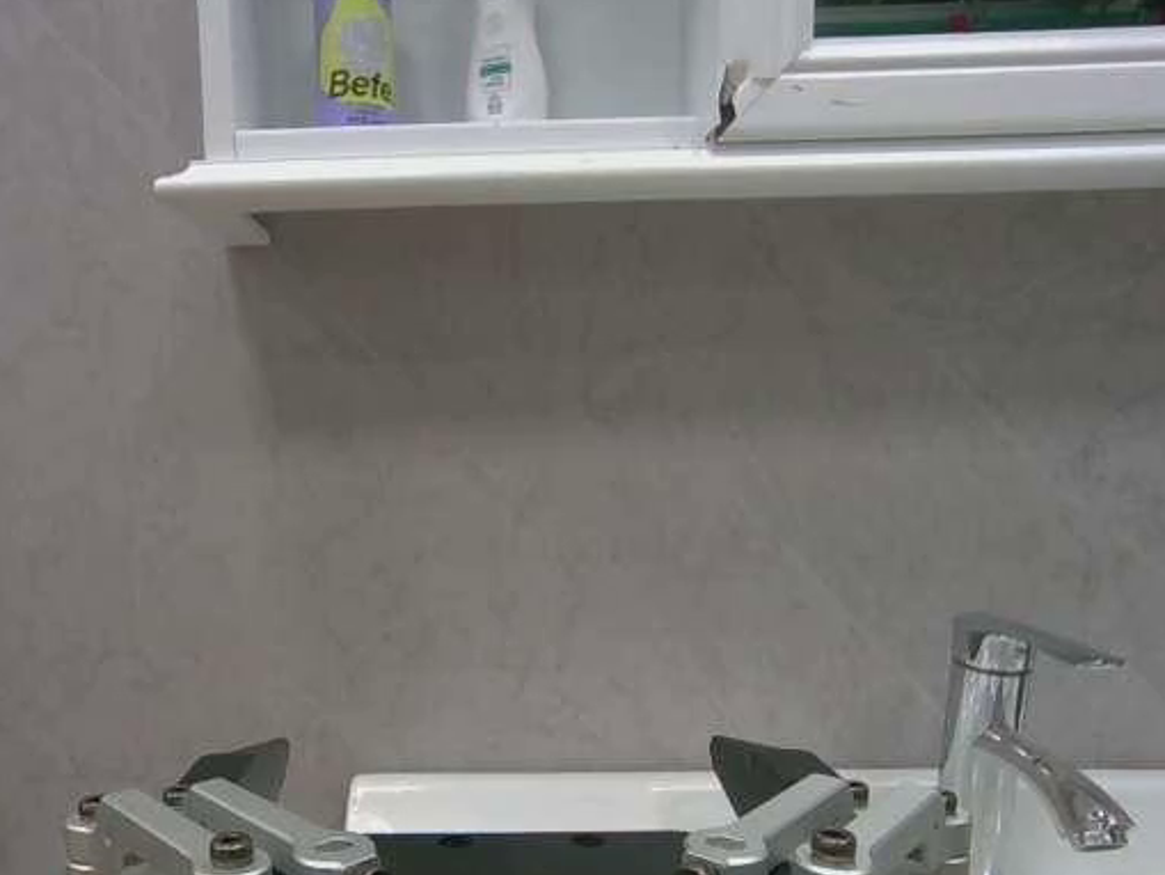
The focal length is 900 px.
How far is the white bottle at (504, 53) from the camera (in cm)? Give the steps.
Real span ~ 3.9 cm
Edges: (472, 53), (541, 53)
Span in the image = 541 - 472 = 69 px
Depth = focal length * real span / span in the image = 900 * 3.9 / 69 = 50.9 cm
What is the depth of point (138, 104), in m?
0.579
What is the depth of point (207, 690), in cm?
63.2
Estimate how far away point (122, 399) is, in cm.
60.6
